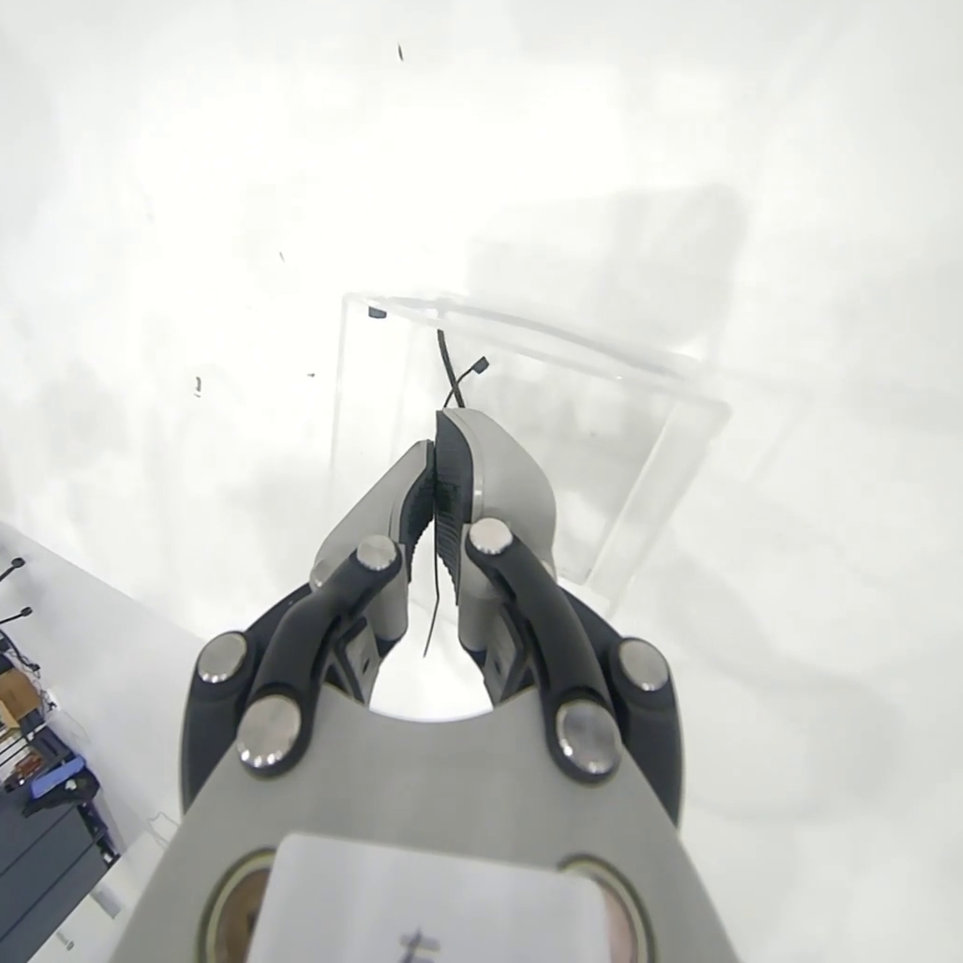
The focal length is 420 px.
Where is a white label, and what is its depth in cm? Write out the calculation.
Location: (340, 899)
Endpoints: (264, 898), (601, 898)
Span in pixels = 601 - 264 = 337 px
True span ~ 3.4 cm
Distance from the camera = focal length * true span / span in pixels = 420 * 3.4 / 337 = 4.2 cm
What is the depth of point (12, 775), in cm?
335.7
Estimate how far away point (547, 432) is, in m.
0.140
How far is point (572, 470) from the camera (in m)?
0.141
